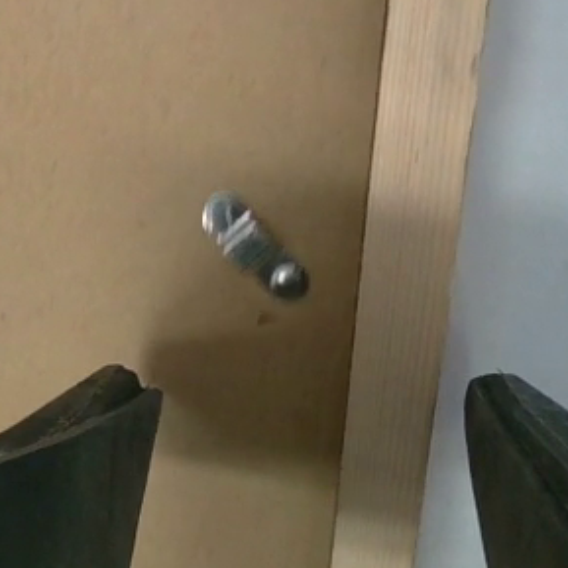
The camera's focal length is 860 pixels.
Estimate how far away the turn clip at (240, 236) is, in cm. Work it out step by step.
True size ≈ 2.4 cm
Opposite edges: (207, 201), (298, 299)
Size in the image = sqrt((298 - 207)^2 + (299 - 201)^2) = 134 px
Depth = focal length * true size / size in the image = 860 * 2.4 / 134 = 15.4 cm
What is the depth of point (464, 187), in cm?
15.0
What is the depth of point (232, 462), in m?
0.171
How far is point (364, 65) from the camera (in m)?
0.146
